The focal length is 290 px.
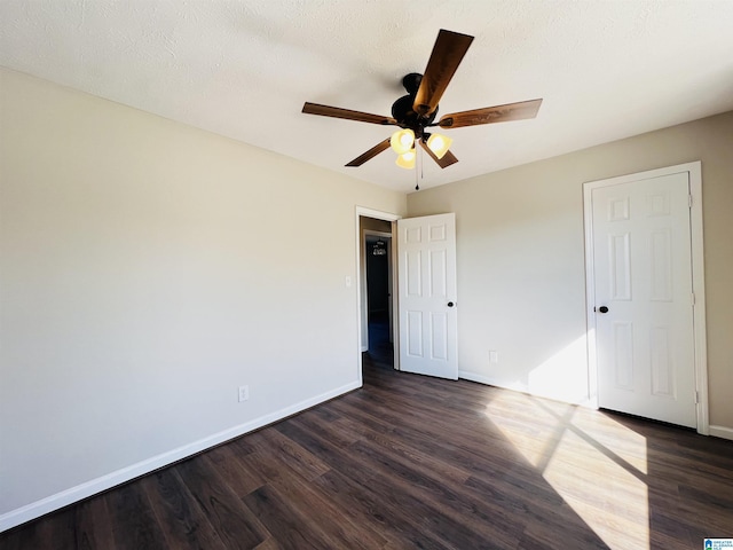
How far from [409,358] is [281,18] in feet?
11.8

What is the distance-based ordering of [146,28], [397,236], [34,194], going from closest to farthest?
[146,28]
[34,194]
[397,236]

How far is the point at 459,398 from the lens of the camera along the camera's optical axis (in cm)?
303

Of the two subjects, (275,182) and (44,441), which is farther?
(275,182)

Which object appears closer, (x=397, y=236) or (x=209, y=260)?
(x=209, y=260)

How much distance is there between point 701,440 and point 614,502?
4.14 feet

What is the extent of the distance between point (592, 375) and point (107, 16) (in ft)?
13.6

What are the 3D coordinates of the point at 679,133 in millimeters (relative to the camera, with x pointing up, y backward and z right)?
(1142, -2316, 2528)

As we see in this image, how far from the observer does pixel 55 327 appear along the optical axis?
1.66m

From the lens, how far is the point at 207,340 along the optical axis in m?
2.24

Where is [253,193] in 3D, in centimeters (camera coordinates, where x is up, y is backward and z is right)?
(72, -253, -99)

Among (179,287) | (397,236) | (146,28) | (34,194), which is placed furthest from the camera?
(397,236)

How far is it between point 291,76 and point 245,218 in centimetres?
120

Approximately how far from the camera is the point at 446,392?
3.19 meters

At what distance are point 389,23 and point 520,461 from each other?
272cm

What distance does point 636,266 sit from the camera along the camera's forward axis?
249 centimetres

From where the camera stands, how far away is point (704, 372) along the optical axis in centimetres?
223

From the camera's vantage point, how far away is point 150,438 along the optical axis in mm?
1972

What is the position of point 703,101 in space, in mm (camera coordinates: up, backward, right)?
(1213, -2006, 2357)

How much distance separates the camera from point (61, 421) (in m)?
1.68

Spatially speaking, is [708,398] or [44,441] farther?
[708,398]

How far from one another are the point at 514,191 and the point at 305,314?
103 inches

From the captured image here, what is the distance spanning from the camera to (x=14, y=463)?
155cm
